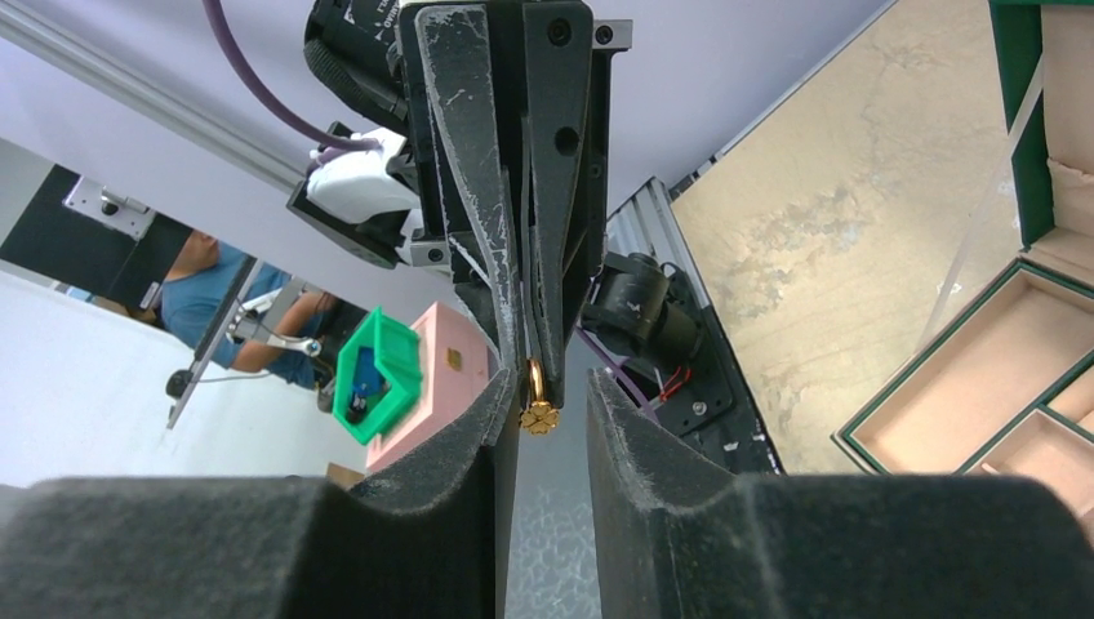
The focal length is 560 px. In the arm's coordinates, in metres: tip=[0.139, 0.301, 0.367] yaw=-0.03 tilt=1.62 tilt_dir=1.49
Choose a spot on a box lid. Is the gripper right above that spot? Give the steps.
Box lid: at (1019, 63)
Going straight down, the gripper lands at: (559, 380)
Offset right in the picture: about 0.155 m
Offset up in the picture: about 0.188 m
Picture right, in the arm's axes = (cos(yaw), sin(yaw)) = (cos(-0.03), sin(-0.03)) = (1.000, -0.030)
Picture up, in the arm's axes = (-sin(yaw), cos(yaw)) = (0.030, 1.000)
Move = offset right * picture right + offset up * picture up = 0.155 * (1.000, -0.030) + 0.188 * (0.030, 1.000) = (0.161, 0.183) m
Goal = tip + move = (0.139, 0.301) + (0.161, 0.183) = (0.300, 0.484) m
Length of the move = sqrt(0.161^2 + 0.183^2) = 0.244 m
Lined up (within 0.02 m)? 0.244 >= 0.02, so no
